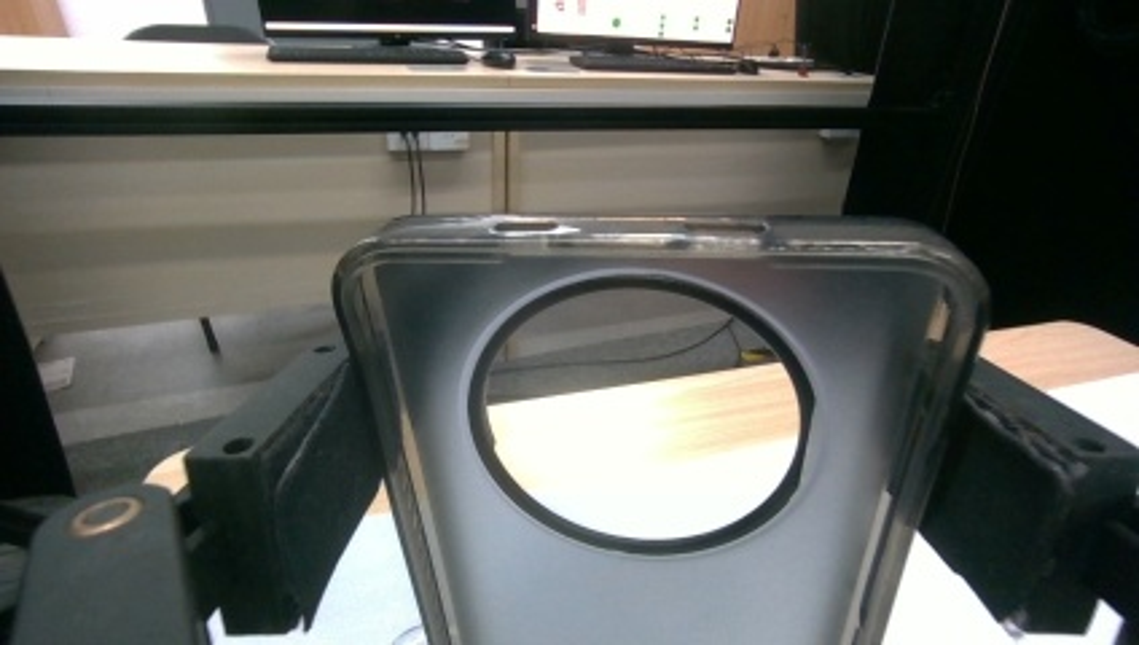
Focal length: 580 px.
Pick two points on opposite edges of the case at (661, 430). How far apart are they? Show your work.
Actual size ≈ 7.4 cm
Edge pixels: (377, 430), (938, 430)
Size in pixels = 938 − 377 = 561 px
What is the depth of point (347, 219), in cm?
126.8
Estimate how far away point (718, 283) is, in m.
0.069
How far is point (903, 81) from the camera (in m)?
1.182
